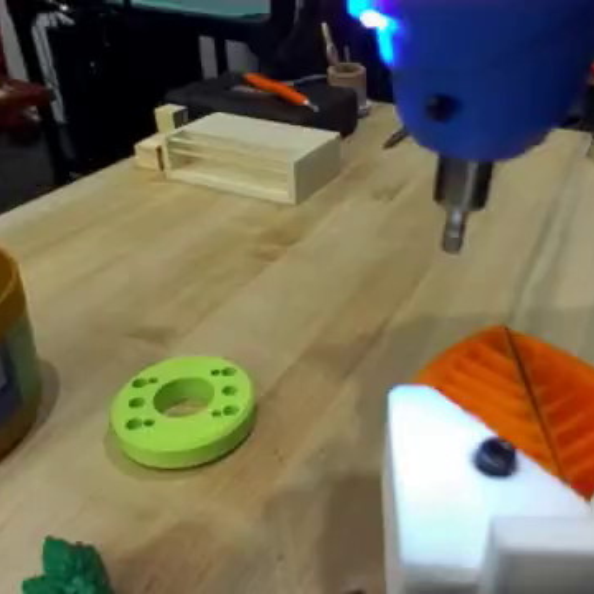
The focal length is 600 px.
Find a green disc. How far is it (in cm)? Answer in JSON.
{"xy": [185, 406], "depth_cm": 39.9}
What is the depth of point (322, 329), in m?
0.482
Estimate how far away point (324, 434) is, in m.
0.386
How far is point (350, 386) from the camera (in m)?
0.424
